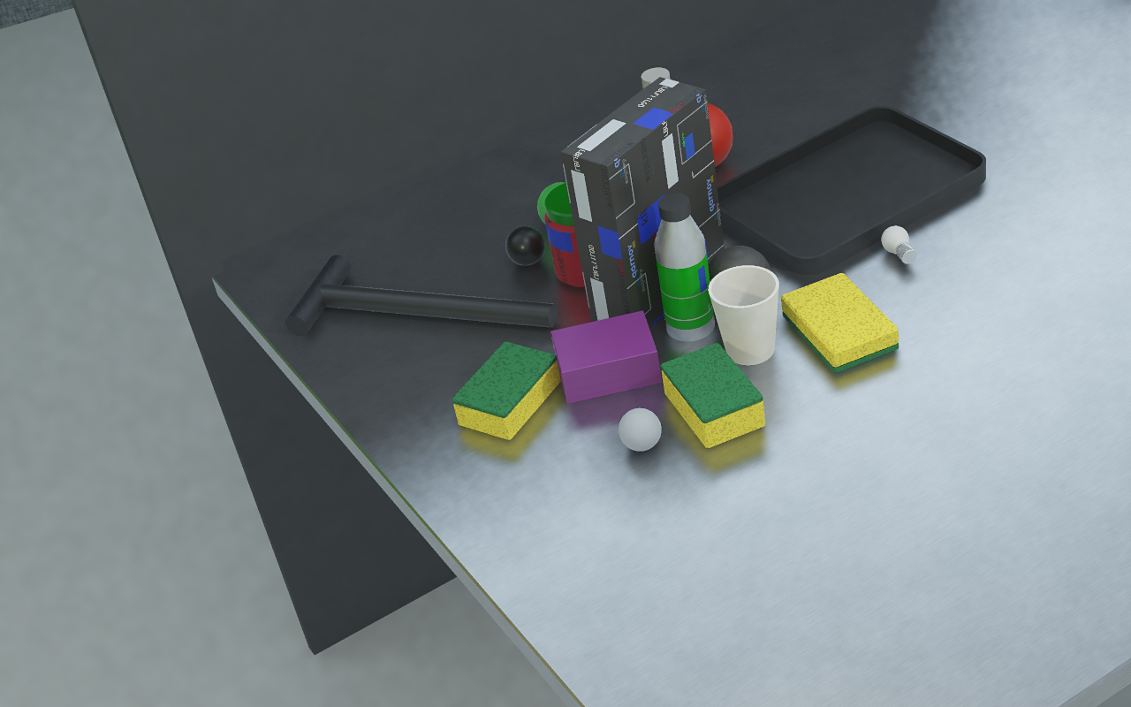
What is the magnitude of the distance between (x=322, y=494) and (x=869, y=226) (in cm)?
92.7

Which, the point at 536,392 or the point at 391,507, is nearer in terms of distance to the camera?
the point at 536,392

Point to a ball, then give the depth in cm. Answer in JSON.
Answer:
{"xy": [640, 429], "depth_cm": 154.2}

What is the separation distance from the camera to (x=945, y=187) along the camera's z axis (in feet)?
5.87

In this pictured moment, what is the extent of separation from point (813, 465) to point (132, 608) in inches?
57.15

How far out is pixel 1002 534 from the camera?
4.653 feet

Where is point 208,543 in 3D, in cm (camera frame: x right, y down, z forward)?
(-57.4, 30.4, 271.2)

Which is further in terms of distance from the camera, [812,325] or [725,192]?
[725,192]

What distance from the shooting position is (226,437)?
9.563 feet

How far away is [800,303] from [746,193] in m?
0.24

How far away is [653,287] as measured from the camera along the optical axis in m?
1.69

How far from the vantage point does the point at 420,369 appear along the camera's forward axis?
67.54 inches

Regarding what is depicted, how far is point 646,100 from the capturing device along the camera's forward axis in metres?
1.65

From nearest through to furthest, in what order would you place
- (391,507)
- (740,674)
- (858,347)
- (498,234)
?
(740,674) < (858,347) < (498,234) < (391,507)

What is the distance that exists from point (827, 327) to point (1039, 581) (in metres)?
0.36

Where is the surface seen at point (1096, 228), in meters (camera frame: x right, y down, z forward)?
(0.544, -0.128, 1.727)

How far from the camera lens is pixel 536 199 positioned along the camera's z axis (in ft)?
6.33

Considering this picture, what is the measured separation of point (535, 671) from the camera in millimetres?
2396
